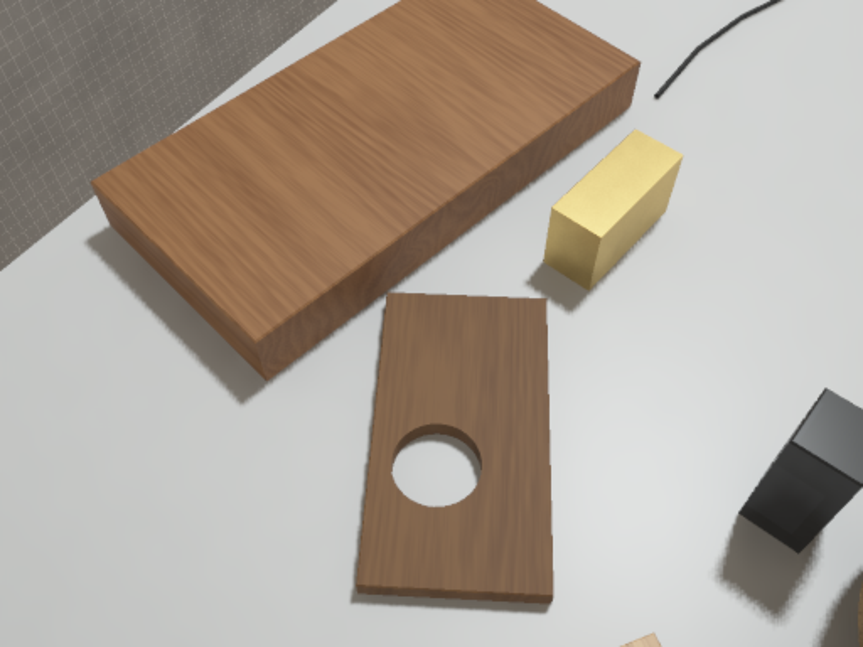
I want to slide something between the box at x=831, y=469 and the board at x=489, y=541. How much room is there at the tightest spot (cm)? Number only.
6.9
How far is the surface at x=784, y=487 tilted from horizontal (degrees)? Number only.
90
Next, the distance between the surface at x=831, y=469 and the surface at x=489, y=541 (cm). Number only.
11.5
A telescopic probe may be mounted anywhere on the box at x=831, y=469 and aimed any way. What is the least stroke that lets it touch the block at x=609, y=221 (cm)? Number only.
10.3
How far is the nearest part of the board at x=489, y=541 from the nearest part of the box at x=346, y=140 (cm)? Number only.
0.5
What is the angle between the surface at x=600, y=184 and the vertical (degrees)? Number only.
90
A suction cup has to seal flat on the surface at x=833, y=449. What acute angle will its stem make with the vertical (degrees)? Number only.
0
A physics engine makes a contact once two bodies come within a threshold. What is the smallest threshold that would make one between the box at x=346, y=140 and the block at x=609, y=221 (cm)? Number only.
3.1
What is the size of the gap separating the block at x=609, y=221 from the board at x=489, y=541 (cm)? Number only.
2.0
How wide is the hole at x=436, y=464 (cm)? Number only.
3.4
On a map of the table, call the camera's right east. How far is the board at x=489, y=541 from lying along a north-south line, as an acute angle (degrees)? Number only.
4
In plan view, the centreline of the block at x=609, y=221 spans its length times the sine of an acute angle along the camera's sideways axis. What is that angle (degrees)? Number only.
42
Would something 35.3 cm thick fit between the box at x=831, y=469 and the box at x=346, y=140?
No
